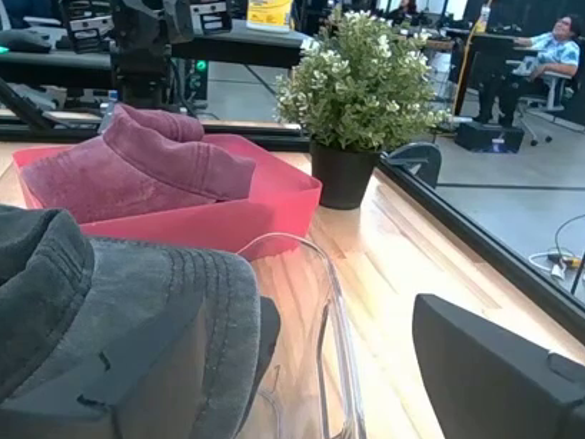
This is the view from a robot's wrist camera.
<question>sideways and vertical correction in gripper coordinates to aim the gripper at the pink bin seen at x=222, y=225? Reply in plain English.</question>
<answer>The in-plane displacement from the gripper axis to the pink bin seen at x=222, y=225 amounts to 5.3 centimetres left and 7.6 centimetres down.</answer>
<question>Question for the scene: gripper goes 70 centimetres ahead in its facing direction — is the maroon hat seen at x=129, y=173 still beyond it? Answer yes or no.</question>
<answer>No</answer>
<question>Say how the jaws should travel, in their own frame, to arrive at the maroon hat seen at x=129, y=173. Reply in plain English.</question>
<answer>The hand-frame displacement from the fingertips to the maroon hat seen at x=129, y=173 is 13.1 centimetres left, 3.2 centimetres down and 28.8 centimetres forward.</answer>
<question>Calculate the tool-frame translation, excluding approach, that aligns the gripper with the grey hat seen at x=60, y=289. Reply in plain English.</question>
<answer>The sideways and vertical offset from the gripper's axis to the grey hat seen at x=60, y=289 is 9.2 centimetres left and 2.6 centimetres down.</answer>
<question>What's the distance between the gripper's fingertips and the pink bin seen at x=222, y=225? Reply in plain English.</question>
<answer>The gap between the jaw tips and the pink bin seen at x=222, y=225 is about 29.8 centimetres.</answer>
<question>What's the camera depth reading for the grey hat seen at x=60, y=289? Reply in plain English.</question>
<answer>The grey hat seen at x=60, y=289 is at a depth of 17.8 centimetres.</answer>
